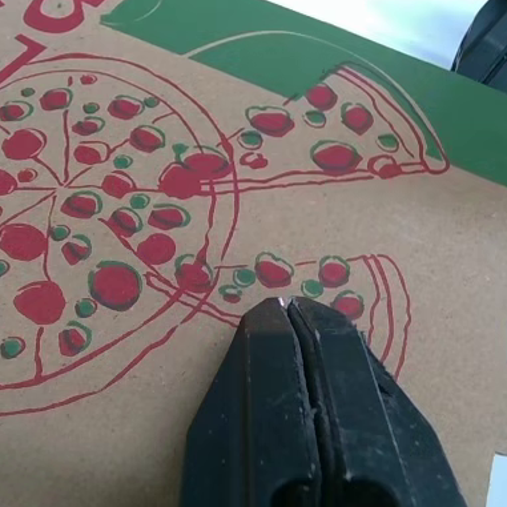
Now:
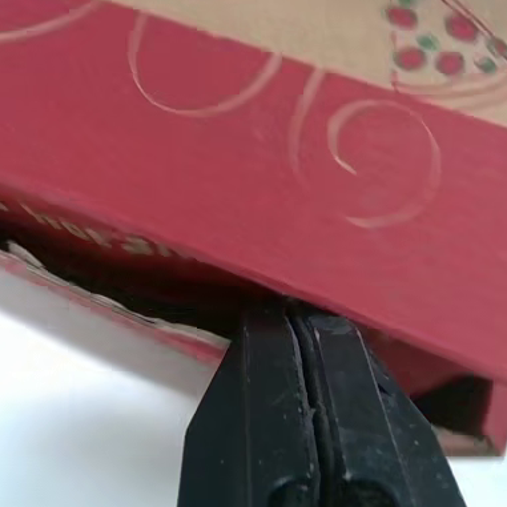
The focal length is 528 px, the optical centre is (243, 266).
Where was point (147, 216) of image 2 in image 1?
out of view
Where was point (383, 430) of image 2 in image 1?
on the gripper
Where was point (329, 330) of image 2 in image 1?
on the gripper
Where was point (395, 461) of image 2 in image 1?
on the gripper
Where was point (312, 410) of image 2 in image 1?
on the gripper
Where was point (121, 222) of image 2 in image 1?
out of view
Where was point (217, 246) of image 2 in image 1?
out of view
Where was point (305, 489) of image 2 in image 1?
on the gripper
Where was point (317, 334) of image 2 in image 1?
on the gripper
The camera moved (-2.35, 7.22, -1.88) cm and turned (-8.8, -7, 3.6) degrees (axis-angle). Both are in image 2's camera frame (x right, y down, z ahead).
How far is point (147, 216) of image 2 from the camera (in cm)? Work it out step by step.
Match in image 1: out of view, so can't triangulate
Estimated depth ≈ 9.3 cm
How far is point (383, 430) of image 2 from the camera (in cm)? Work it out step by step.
Match in image 1: it moves with the camera, so can't triangulate
Estimated depth ≈ 6.2 cm
